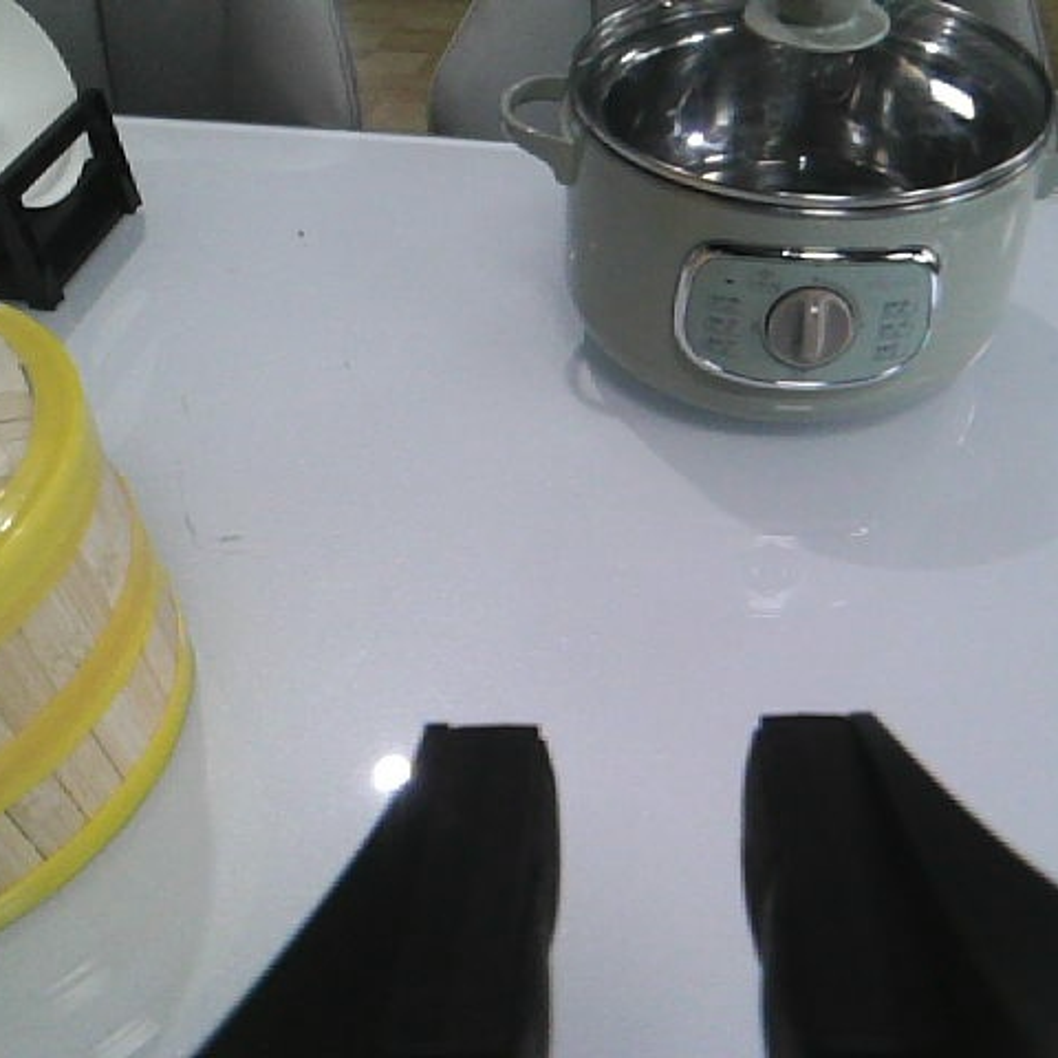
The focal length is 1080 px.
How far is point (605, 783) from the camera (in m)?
0.429
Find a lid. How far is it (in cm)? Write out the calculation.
Position in the image: (935, 111)
Opposite edges: (571, 104), (1052, 104)
Span in pixels = 1052 - 571 = 481 px
Real span ≈ 23.3 cm
Depth = focal length × real span / span in pixels = 1080 × 23.3 / 481 = 52.3 cm
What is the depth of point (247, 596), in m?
0.494
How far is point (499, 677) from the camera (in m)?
0.464
